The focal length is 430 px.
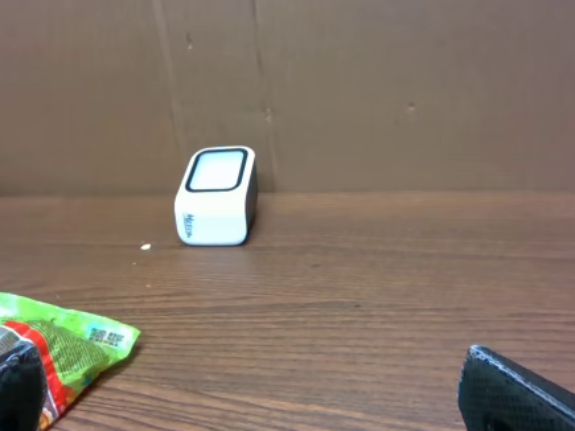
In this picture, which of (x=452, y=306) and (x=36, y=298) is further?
(x=36, y=298)

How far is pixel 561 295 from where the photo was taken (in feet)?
1.307

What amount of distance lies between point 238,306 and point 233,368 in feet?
0.266

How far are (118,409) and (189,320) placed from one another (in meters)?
0.105

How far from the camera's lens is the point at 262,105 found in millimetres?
611

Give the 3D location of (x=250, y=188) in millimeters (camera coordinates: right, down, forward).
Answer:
(-48, -34, 539)

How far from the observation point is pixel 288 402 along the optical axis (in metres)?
0.312

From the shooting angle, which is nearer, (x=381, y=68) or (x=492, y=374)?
(x=492, y=374)

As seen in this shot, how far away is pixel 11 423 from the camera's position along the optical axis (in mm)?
79

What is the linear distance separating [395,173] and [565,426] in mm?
567

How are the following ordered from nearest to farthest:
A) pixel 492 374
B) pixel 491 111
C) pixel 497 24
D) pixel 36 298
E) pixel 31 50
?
pixel 492 374 < pixel 36 298 < pixel 497 24 < pixel 491 111 < pixel 31 50

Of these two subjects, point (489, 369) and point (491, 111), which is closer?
point (489, 369)

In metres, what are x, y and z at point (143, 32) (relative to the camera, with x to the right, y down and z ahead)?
(-0.208, -0.264, 0.597)

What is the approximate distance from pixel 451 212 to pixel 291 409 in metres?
0.351

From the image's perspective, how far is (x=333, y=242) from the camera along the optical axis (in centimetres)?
51.3

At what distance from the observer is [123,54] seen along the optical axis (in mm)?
617

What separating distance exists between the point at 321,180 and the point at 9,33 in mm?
546

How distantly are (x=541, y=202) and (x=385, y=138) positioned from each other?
20.6 cm

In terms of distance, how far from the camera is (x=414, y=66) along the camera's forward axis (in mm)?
551

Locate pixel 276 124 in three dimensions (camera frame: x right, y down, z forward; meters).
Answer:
(-0.017, -0.131, 0.620)

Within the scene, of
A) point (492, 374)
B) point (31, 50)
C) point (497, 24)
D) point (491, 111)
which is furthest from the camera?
point (31, 50)

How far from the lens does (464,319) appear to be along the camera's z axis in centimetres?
38.0

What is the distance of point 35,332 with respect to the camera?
31.2 cm
